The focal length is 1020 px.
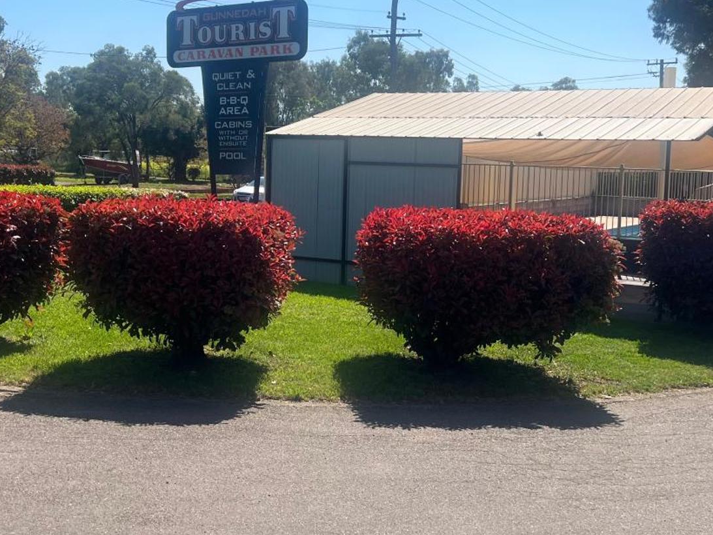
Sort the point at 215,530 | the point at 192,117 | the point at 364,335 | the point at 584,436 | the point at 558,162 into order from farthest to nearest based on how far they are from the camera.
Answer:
1. the point at 192,117
2. the point at 558,162
3. the point at 364,335
4. the point at 584,436
5. the point at 215,530

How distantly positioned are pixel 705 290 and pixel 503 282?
3.90 metres

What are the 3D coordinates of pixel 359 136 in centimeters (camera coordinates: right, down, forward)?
(4, -202, 1568)

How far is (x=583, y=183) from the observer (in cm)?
1848

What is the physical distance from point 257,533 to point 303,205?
11.1 metres

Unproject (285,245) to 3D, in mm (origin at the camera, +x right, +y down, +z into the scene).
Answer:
(-626, -194, 8968)

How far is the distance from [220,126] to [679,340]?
5.88 m

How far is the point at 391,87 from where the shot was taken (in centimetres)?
3683

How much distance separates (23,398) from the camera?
7.95 m

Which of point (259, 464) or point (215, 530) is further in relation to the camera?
point (259, 464)

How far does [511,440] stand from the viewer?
726 centimetres

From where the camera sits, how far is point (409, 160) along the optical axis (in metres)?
14.9

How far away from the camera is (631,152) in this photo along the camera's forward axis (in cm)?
2118

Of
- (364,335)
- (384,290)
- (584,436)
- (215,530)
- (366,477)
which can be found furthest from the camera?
(364,335)

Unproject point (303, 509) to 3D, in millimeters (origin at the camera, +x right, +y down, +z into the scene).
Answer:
(-289, 1311, 5596)

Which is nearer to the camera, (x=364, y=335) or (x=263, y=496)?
(x=263, y=496)

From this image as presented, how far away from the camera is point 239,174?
12.8 meters

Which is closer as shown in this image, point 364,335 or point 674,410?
point 674,410

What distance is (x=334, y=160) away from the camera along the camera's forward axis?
51.6ft

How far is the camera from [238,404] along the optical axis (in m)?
8.00

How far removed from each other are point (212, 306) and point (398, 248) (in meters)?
1.66

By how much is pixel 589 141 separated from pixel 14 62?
3070cm

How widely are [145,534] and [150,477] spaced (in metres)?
0.94
